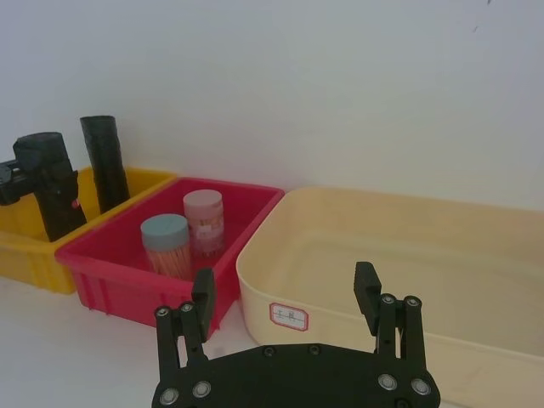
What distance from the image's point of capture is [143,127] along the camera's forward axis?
1.754 ft

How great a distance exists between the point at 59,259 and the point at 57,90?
374 mm

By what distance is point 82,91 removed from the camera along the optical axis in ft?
1.790

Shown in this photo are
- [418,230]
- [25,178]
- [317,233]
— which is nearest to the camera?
[25,178]

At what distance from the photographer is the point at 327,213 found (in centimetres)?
47.6

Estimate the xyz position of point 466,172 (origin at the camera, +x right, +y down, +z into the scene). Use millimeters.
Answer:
(237, -39, 408)

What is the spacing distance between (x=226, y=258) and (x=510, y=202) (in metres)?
0.349

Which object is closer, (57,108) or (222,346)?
(222,346)

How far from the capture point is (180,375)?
109mm

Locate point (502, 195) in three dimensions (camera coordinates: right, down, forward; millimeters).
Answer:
(280, -11, 404)

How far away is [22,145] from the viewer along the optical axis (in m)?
0.362

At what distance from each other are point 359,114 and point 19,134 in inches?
24.98

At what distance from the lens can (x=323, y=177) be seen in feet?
1.540

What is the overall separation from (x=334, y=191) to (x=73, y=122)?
0.466 meters

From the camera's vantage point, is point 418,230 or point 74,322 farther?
point 418,230

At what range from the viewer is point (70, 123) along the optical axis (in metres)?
0.583

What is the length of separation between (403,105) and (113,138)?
39.3 cm

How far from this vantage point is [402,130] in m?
0.412

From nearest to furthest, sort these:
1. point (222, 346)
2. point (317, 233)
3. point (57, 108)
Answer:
1. point (222, 346)
2. point (317, 233)
3. point (57, 108)

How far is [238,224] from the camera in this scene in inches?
19.95

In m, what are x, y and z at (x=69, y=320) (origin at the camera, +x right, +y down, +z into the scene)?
(-0.212, 0.121, 0.344)

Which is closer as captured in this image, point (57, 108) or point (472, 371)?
point (472, 371)

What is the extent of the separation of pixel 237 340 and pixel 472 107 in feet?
1.183
